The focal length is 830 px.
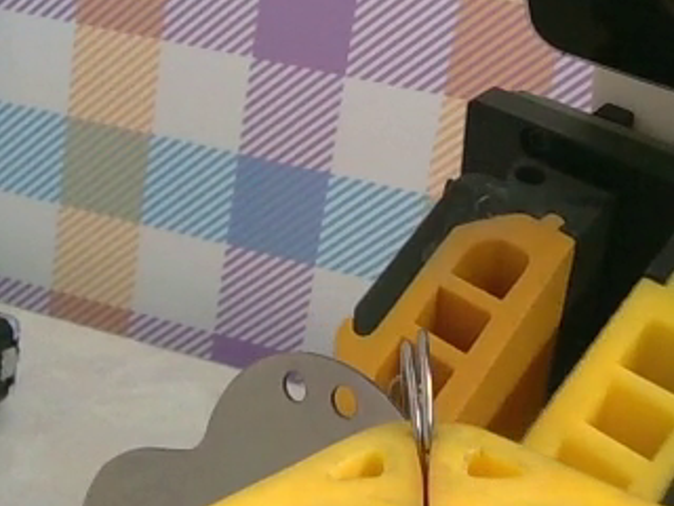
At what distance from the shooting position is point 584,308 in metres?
0.154

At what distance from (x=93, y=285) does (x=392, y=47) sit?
37.9 cm

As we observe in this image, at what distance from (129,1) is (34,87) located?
5.15 inches

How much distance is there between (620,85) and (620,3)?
0.040m

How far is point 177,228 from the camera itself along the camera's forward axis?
0.798m

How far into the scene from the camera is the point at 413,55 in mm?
690

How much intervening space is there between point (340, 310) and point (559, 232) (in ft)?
2.084

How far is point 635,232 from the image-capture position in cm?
15.1

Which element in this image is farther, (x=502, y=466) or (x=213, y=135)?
(x=213, y=135)

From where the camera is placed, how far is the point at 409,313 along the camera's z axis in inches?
5.30

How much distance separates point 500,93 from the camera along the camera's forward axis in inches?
6.56

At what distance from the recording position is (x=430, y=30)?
680 mm

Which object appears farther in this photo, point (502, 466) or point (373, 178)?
point (373, 178)

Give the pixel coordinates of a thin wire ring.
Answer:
[415,393]

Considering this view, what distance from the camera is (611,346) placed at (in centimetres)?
12.1

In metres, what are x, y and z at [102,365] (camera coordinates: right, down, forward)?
(-0.185, 0.088, 0.691)

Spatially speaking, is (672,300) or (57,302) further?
(57,302)

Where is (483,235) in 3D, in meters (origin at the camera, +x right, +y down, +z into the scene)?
(0.025, -0.003, 0.141)
